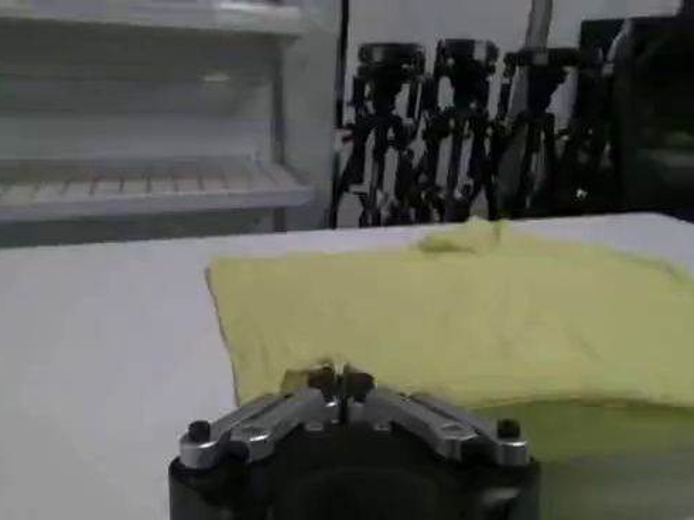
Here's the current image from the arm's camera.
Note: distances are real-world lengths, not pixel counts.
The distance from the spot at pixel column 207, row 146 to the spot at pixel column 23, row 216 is 56.1 cm.
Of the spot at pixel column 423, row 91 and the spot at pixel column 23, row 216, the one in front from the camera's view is the spot at pixel column 23, row 216.
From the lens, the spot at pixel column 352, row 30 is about 152.9 cm away.
